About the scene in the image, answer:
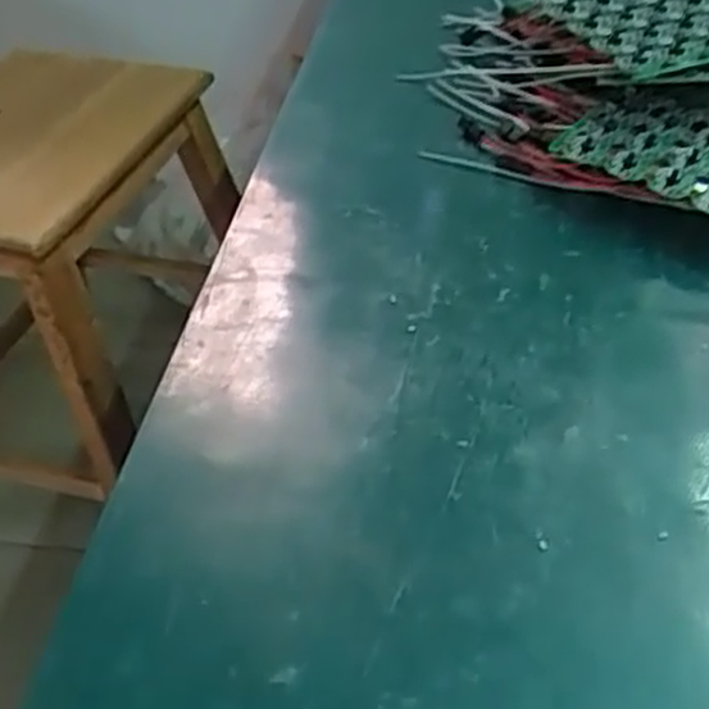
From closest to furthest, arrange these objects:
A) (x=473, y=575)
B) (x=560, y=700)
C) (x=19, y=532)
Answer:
1. (x=560, y=700)
2. (x=473, y=575)
3. (x=19, y=532)

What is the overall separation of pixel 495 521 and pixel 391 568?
4.1 centimetres

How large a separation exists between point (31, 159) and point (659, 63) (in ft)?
2.502

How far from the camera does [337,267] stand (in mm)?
425

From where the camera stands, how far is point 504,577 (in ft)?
1.000

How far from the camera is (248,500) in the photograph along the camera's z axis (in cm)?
32.8

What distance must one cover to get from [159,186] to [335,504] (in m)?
1.336

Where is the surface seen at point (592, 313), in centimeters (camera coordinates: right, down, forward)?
(10.2, -1.7, 40.3)

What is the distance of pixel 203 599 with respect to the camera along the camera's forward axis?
0.301 metres

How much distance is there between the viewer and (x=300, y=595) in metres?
0.301

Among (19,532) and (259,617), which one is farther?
(19,532)

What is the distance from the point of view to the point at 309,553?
31.2 cm

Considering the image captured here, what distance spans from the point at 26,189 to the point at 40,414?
1.964 feet

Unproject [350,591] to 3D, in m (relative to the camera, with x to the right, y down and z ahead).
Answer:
(-0.001, 0.075, 0.301)

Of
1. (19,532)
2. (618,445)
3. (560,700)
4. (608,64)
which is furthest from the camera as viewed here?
(19,532)

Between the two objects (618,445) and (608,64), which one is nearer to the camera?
(618,445)

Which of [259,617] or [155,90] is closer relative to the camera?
[259,617]

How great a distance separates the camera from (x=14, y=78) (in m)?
1.071

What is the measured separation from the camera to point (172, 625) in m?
0.295

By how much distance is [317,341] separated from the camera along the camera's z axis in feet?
1.281

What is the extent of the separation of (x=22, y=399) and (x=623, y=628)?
1.373 m

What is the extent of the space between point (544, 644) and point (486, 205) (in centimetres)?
24.0

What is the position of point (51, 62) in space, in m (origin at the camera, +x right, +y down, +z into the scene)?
(-0.348, -0.336, 1.090)
